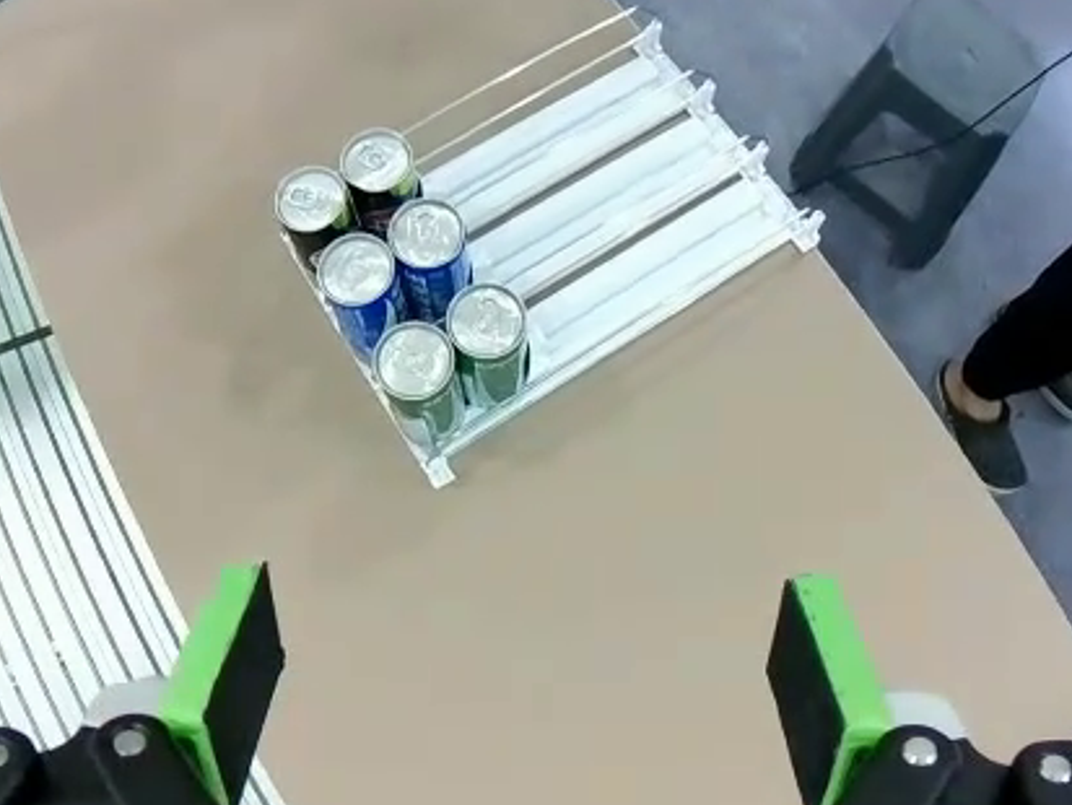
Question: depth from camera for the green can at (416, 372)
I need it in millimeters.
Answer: 587 mm

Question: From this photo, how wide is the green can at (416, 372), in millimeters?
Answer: 48 mm

